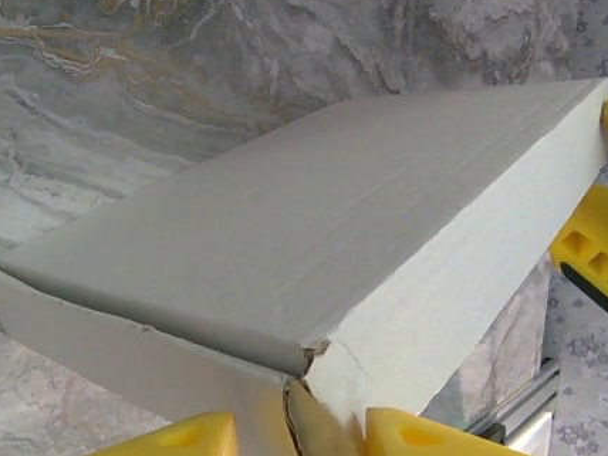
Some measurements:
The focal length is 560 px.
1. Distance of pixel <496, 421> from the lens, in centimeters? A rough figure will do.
55 cm
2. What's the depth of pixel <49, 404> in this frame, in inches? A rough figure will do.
7 in
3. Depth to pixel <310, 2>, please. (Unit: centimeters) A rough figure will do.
27 cm
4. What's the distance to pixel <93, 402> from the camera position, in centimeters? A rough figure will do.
20 cm
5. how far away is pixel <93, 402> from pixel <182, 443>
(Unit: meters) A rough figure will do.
0.14 m
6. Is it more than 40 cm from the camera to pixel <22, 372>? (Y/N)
N
